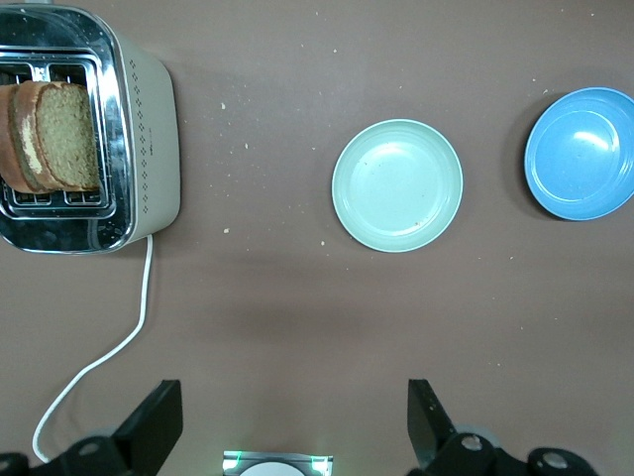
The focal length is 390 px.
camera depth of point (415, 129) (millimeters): 569
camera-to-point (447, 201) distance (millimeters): 593
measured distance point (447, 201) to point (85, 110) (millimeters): 490
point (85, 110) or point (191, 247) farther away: point (191, 247)
